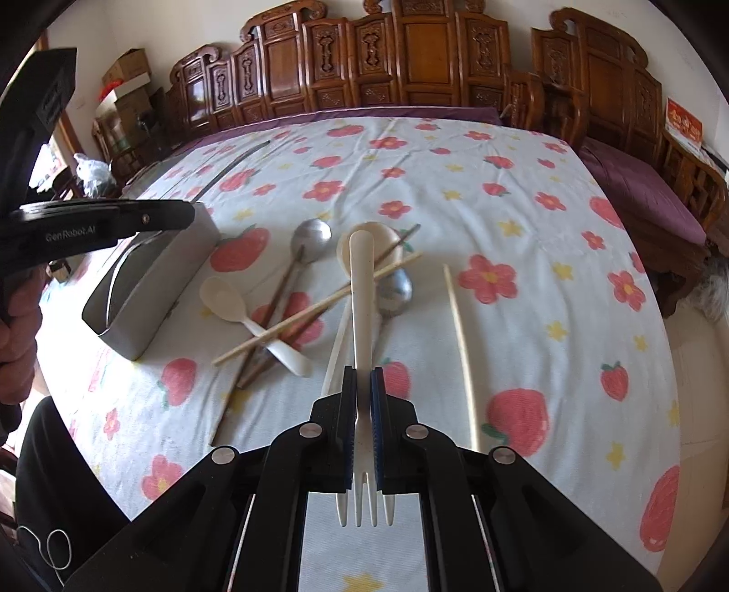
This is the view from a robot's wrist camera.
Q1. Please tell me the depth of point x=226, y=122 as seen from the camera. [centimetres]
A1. 125.7

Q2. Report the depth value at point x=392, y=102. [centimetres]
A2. 98.9

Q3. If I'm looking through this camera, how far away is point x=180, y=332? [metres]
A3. 0.242

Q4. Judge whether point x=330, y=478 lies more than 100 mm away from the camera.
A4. No.

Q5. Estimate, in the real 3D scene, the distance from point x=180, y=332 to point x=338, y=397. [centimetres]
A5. 22.6

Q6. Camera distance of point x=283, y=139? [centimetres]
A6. 54.5

